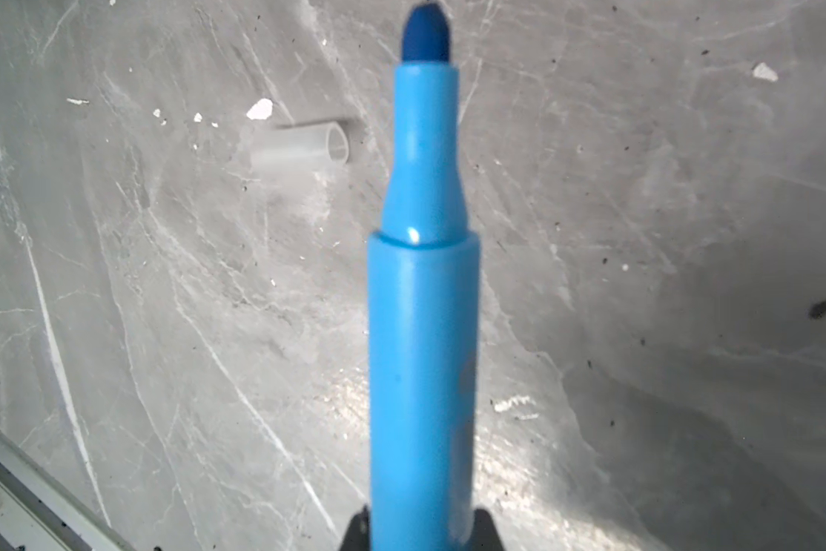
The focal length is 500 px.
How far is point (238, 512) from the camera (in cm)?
20.0
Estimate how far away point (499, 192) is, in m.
0.17
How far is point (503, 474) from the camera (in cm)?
15.8
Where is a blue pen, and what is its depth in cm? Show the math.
Location: (425, 253)
Edge pixels: (369, 357), (475, 357)
Size in the image = 475 - 369 = 106 px
Physical size ≈ 1.3 cm
Depth = focal length × physical size / size in the image = 500 × 1.3 / 106 = 6.1 cm
